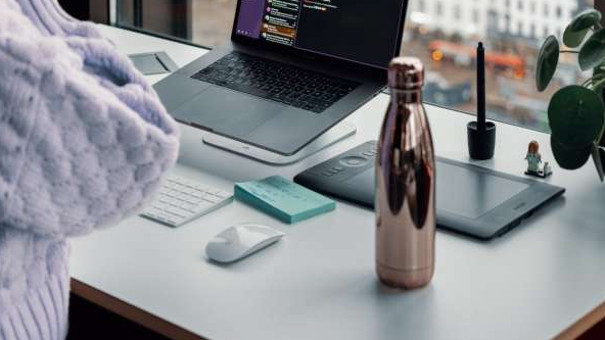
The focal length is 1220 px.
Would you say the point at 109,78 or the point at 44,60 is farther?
the point at 109,78

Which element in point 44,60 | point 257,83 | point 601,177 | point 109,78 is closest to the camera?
point 44,60

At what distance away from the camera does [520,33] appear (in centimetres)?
232

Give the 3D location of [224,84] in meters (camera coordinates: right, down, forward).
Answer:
(-0.14, -0.15, 2.11)

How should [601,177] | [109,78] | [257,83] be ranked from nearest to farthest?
[109,78]
[601,177]
[257,83]

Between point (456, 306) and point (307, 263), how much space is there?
0.22 meters

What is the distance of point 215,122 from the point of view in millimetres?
1996

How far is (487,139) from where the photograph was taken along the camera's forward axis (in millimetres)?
1921

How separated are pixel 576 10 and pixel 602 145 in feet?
1.02

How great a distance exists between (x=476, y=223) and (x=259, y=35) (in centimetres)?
66

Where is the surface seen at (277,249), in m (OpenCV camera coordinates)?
(-0.03, 0.10, 1.61)

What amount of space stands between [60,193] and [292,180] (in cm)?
64

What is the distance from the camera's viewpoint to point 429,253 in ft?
4.83

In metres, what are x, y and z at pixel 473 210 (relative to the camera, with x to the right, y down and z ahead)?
(0.24, 0.06, 1.70)

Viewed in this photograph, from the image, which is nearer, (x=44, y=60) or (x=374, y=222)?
(x=44, y=60)

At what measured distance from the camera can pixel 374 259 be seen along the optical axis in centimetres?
156

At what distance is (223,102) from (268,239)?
501 mm

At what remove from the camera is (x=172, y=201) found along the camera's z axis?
1771 mm

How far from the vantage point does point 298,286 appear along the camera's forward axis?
1.50 m

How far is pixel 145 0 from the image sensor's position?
3.07 meters

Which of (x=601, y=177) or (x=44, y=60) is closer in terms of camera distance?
(x=44, y=60)

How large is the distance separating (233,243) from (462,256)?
30 centimetres

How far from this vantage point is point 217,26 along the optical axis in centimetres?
293
